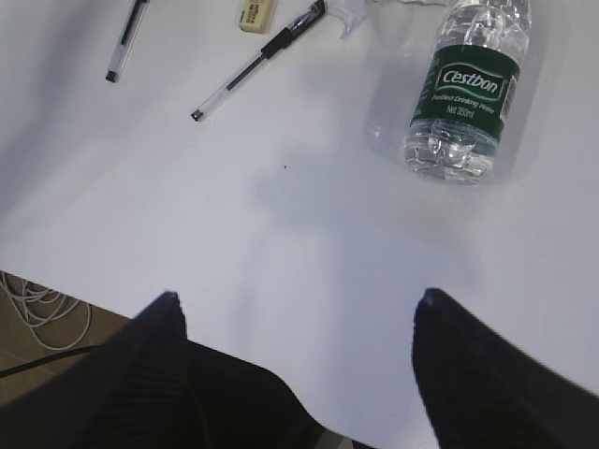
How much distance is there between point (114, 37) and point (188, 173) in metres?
0.162

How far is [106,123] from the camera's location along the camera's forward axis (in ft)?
1.414

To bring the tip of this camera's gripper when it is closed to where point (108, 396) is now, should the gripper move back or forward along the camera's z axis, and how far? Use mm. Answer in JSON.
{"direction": "back", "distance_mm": 47}

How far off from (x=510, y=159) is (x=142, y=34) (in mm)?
345

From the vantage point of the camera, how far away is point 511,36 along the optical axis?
1.009 feet

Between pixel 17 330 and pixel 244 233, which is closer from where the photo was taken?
pixel 244 233

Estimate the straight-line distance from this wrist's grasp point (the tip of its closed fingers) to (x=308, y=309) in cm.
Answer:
24.3

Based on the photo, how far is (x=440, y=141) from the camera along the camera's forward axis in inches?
11.84

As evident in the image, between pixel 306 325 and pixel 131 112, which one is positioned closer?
pixel 306 325

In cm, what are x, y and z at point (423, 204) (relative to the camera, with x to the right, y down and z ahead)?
(9.3, -0.2, 35.0)

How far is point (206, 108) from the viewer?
0.408 meters

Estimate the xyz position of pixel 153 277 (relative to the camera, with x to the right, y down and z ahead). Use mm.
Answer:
(-126, 60, 393)

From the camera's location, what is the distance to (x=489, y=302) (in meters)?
0.328

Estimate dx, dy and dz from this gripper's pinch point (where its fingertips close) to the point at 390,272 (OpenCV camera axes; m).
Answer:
(0.069, 0.024, 0.226)

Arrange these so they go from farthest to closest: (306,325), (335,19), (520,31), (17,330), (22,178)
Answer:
(17,330) > (22,178) > (335,19) > (306,325) > (520,31)

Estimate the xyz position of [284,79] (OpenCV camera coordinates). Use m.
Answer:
(-0.014, -0.110, 0.396)

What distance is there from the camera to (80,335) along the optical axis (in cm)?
122.5

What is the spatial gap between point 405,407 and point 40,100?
43.1 cm

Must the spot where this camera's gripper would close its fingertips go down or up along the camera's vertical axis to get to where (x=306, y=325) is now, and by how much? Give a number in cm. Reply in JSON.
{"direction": "down", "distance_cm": 6.6}

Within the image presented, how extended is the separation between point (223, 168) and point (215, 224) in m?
0.048

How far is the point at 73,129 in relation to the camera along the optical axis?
0.438 meters

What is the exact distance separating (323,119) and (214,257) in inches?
5.77

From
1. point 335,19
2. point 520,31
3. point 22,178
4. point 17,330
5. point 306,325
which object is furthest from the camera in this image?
point 17,330

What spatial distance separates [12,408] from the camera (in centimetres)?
6.9

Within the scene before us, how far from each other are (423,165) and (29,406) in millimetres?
286

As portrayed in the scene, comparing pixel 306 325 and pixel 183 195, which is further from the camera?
pixel 183 195

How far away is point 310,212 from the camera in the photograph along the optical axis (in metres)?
0.370
